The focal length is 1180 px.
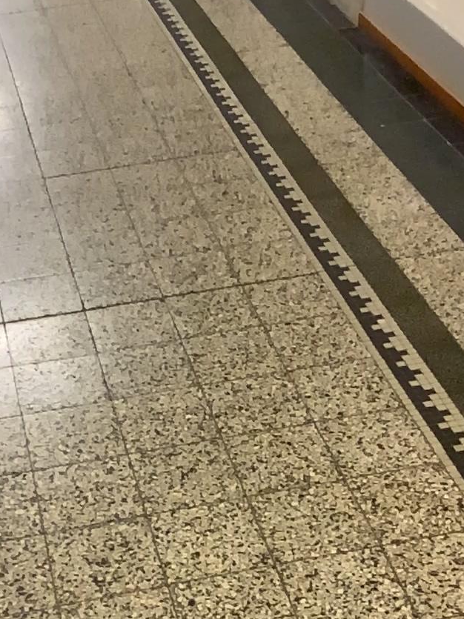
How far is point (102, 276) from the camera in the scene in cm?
308

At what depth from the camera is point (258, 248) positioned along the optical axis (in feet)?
10.5

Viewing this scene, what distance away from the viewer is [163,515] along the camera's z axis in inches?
89.2

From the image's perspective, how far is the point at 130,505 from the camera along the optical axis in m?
2.30

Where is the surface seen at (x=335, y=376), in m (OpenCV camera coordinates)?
(0.23, 0.15, 2.66)

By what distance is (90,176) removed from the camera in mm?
3605

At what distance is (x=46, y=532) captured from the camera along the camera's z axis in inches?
87.9

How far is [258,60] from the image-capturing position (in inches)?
173

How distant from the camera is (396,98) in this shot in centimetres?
405

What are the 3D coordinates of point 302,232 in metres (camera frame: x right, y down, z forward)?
(0.19, -0.21, 3.27)

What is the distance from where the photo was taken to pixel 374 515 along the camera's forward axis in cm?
225
